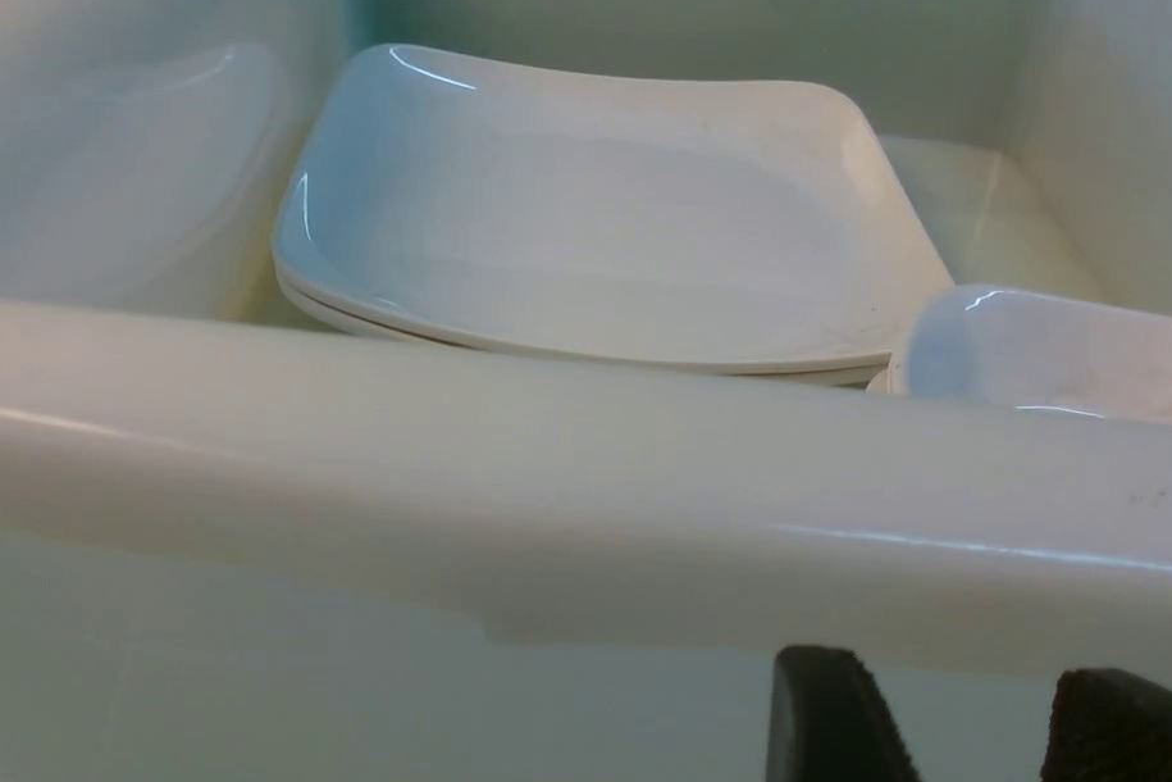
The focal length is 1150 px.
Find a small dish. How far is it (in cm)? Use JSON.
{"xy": [661, 223], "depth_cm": 46.1}
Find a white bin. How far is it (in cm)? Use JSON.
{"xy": [268, 636], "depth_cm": 16.4}
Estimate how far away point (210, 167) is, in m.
0.372
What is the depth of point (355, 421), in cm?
12.5
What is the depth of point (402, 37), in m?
0.563
